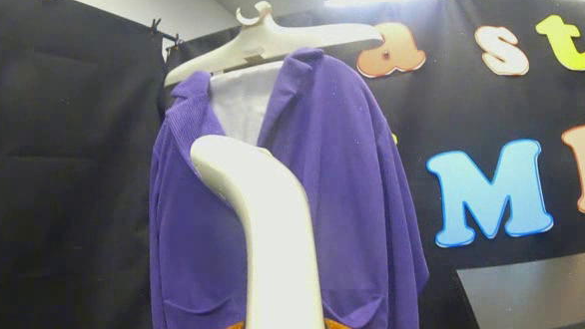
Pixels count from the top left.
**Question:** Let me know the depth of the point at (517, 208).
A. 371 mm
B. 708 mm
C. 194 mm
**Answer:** B. 708 mm

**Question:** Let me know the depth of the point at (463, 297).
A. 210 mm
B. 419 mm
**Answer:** B. 419 mm

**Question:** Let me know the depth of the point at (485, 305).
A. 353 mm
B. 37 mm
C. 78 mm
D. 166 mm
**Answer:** A. 353 mm

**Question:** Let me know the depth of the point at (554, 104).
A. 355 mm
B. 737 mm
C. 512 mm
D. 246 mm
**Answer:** B. 737 mm

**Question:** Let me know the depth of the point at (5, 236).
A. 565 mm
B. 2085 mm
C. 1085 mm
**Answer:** A. 565 mm

